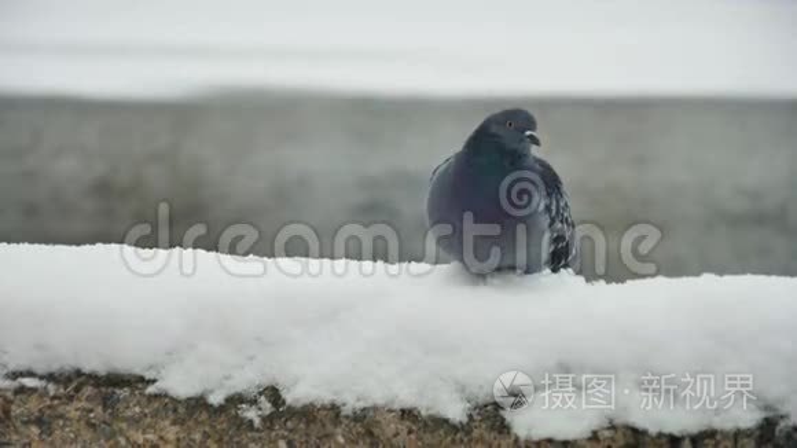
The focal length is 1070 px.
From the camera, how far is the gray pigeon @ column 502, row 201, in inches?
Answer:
46.2 in
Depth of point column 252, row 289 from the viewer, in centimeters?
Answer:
103.9 cm
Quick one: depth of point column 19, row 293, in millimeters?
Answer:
1026 mm
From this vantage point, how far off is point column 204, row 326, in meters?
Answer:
1.001 m
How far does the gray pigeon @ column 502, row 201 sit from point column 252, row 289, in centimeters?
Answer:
30.2 cm
